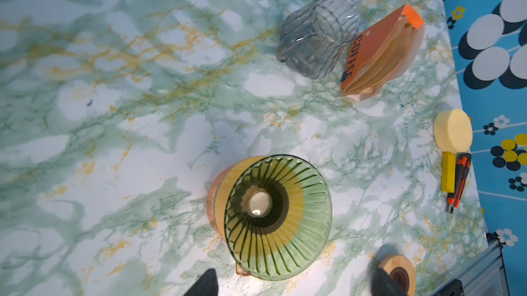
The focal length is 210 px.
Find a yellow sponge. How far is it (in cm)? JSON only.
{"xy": [452, 122], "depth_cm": 50.6}
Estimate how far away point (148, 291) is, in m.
0.263
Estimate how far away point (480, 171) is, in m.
0.630
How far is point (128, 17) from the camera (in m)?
0.275
